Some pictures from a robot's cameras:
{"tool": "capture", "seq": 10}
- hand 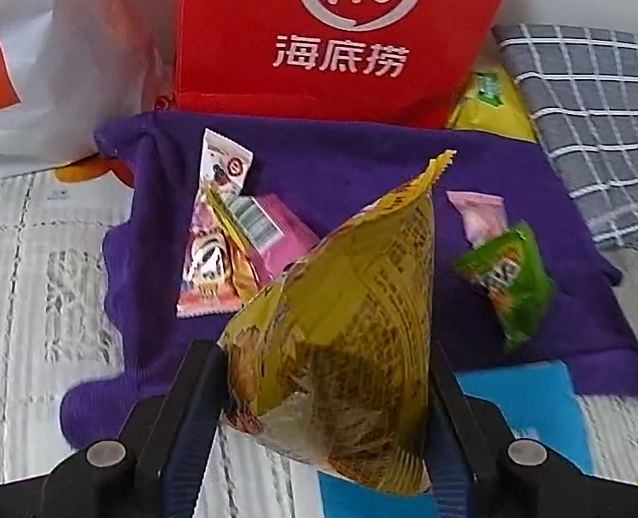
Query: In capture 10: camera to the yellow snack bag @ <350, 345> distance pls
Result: The yellow snack bag @ <350, 345> sits 8.4 cm from the camera.
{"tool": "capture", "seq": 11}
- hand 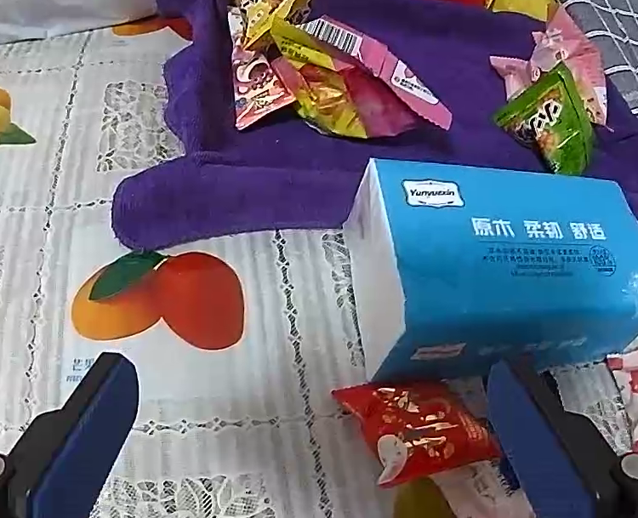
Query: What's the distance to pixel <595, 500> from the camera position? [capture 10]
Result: Pixel <595, 500> lies at roughly 6.8 cm from the camera.
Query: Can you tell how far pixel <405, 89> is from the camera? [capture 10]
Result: Pixel <405, 89> lies at roughly 37.9 cm from the camera.
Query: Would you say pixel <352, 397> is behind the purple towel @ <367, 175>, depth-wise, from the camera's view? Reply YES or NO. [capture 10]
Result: NO.
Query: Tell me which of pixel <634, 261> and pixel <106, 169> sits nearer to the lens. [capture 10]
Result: Looking at pixel <634, 261> and pixel <106, 169>, what sits nearer the lens is pixel <106, 169>.
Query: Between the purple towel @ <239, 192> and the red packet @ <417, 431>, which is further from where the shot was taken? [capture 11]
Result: From the camera's viewpoint, the farther of the red packet @ <417, 431> and the purple towel @ <239, 192> is the purple towel.
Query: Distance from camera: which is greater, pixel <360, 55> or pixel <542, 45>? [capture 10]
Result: From the camera's viewpoint, the farther of pixel <360, 55> and pixel <542, 45> is pixel <542, 45>.
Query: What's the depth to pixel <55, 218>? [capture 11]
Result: The camera's distance to pixel <55, 218> comes out to 25.0 cm.
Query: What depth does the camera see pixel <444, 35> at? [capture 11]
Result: The image puts pixel <444, 35> at a depth of 39.8 cm.
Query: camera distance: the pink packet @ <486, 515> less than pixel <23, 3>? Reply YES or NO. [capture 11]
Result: YES.
